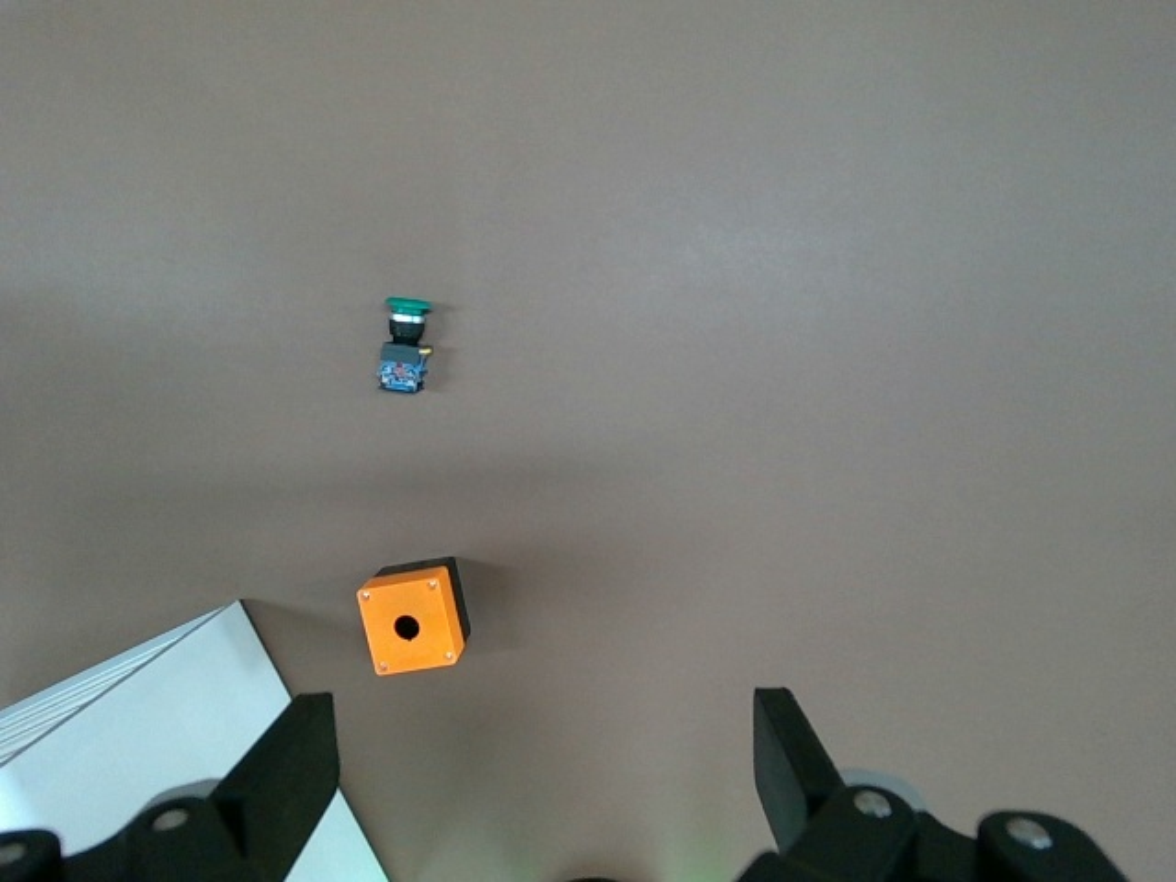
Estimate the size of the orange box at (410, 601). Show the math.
Physical size ~ 9.1 cm
Endpoints: (403, 565), (425, 667)
Apparent size = sqrt((425 - 403)**2 + (667 - 565)**2) = 104 px
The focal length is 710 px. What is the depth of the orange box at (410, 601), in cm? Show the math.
Depth = focal length * physical size / apparent size = 710 * 9.1 / 104 = 62.1 cm
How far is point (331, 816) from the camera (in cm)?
65.5
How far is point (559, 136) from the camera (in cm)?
59.4
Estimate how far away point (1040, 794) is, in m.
0.67
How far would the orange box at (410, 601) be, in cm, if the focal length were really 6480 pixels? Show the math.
Depth = focal length * physical size / apparent size = 6480 * 9.1 / 104 = 567.0 cm
